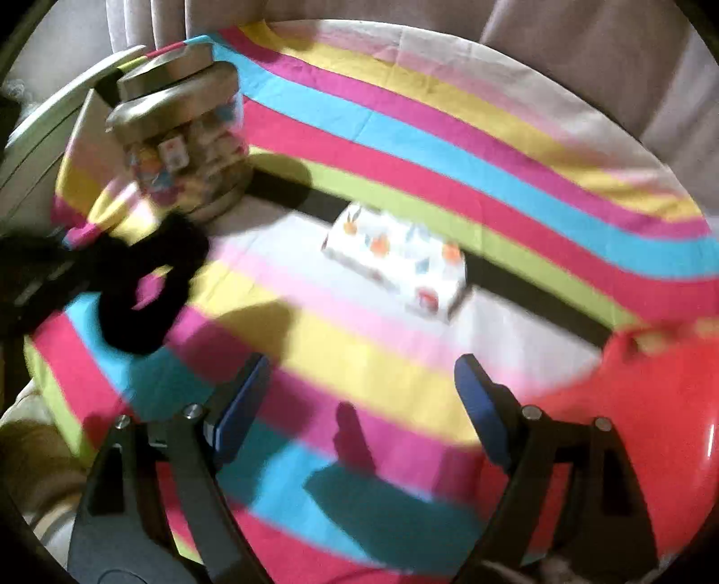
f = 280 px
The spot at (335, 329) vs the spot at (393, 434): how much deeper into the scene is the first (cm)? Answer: 3.8
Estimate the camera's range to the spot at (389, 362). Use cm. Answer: 19.0
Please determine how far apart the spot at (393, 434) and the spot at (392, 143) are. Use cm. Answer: 33.3
